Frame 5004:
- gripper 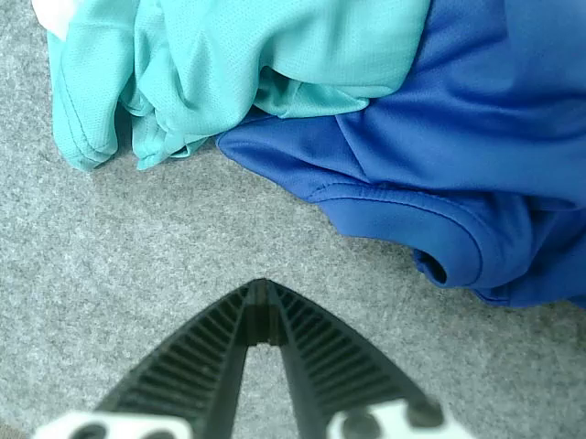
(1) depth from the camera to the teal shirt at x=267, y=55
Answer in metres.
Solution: Roughly 0.165 m
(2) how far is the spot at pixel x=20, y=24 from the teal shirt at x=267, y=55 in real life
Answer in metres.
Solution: Roughly 0.183 m
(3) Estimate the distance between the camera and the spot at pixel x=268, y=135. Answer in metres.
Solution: Roughly 0.201 m
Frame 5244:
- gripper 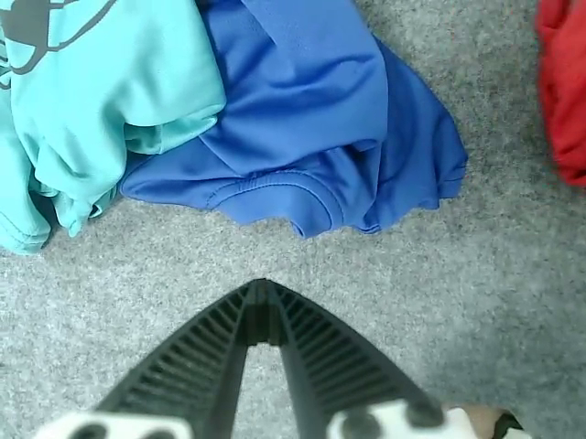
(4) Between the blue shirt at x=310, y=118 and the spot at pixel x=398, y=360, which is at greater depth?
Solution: The spot at pixel x=398, y=360
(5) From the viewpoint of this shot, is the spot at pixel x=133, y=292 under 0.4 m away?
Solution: Yes
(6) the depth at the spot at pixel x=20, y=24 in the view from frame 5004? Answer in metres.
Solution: Roughly 0.248 m
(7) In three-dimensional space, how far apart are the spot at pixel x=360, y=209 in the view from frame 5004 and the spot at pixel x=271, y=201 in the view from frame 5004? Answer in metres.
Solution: Roughly 0.052 m
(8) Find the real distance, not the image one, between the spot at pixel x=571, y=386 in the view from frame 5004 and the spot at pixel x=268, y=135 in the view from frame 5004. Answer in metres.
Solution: Roughly 0.186 m
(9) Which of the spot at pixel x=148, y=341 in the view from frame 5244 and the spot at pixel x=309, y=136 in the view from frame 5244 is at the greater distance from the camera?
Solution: The spot at pixel x=148, y=341 in the view from frame 5244
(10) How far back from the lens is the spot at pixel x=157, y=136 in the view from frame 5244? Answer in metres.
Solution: Roughly 0.241 m
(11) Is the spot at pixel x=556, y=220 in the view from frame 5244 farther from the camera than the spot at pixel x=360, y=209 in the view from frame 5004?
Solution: Yes
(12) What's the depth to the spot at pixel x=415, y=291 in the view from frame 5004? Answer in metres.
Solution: Roughly 0.205 m
